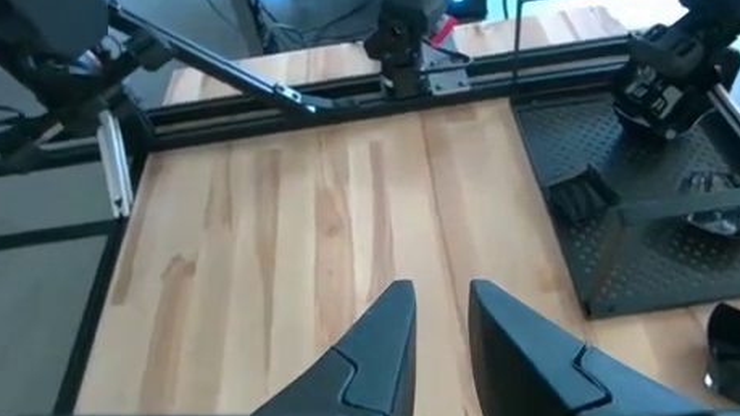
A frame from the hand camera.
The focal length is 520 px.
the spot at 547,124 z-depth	0.649 m
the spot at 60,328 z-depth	1.596 m
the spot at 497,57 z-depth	0.724 m
